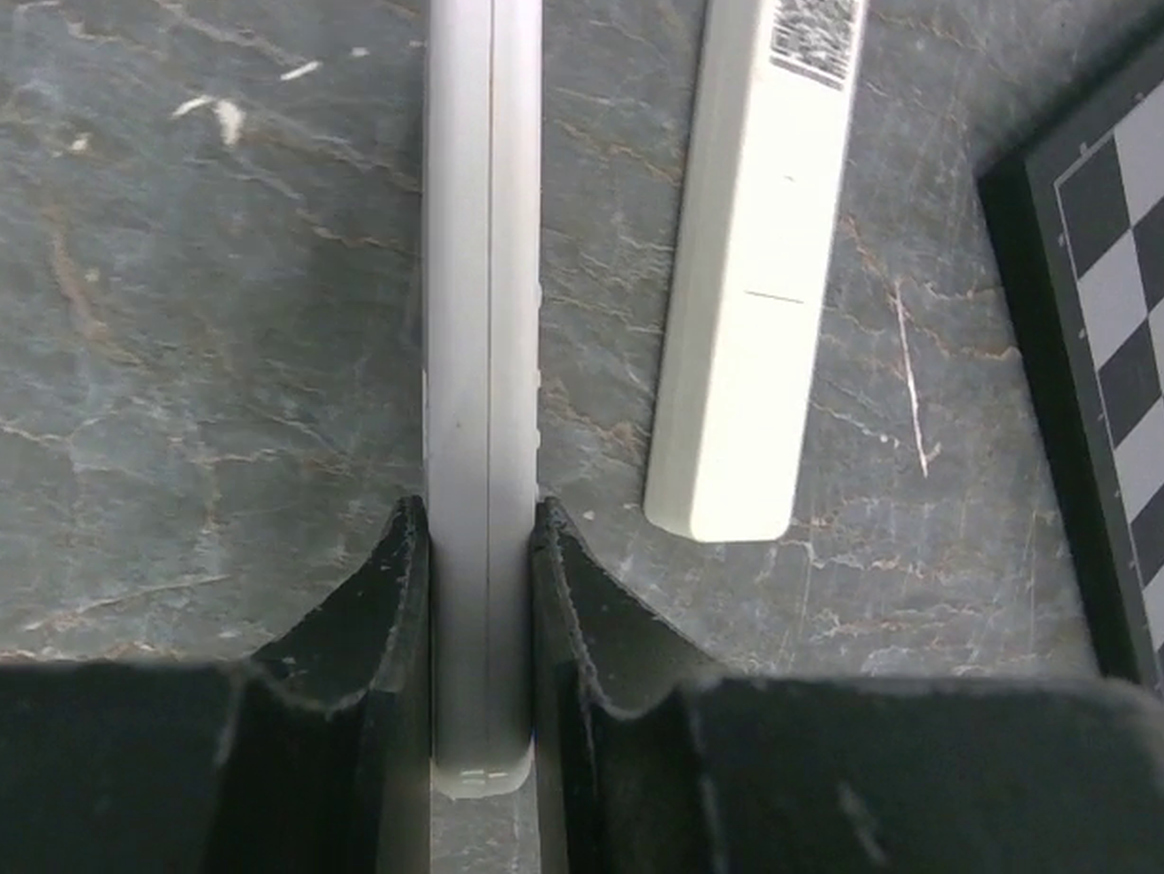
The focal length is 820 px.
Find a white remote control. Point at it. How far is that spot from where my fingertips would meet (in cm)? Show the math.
Where the fingertips would meet: at (487, 514), depth ≈ 15.0 cm
White remote control: at (480, 120), depth ≈ 11.7 cm
Forward = object depth − fingertip depth = 11.7 − 15.0 = -3.3 cm
Right of the fingertips ≈ -0.1 cm
Down from the fingertips ≈ -6.0 cm
Total distance = √(forward² + right² + down²) = √((-3.3)² + (-0.1)² + (-6.0)²) = 6.8 cm
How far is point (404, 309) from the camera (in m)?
0.176
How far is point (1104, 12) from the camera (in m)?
0.287
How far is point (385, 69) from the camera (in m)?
0.167
